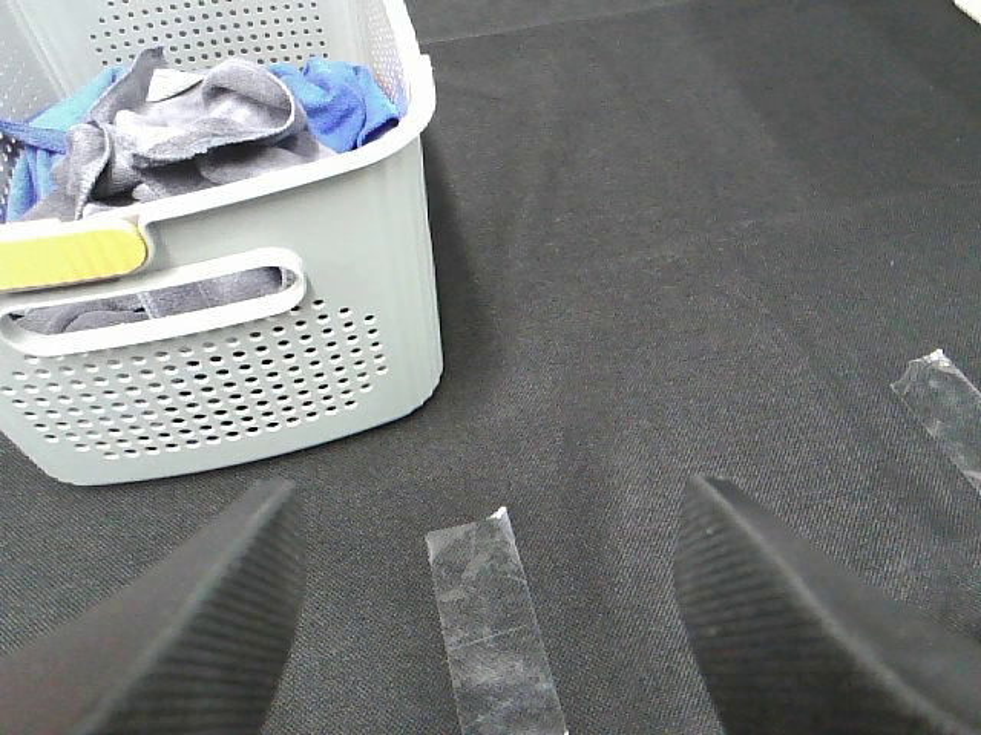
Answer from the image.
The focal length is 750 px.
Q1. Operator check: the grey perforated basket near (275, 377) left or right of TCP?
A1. Left!

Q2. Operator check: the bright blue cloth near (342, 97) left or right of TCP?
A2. Left!

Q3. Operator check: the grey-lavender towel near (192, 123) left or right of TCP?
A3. Left!

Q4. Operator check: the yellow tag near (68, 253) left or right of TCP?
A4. Left!

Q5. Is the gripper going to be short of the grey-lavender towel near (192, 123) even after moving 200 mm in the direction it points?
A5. yes

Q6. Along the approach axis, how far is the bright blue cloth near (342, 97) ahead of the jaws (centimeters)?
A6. 42.5 cm ahead.

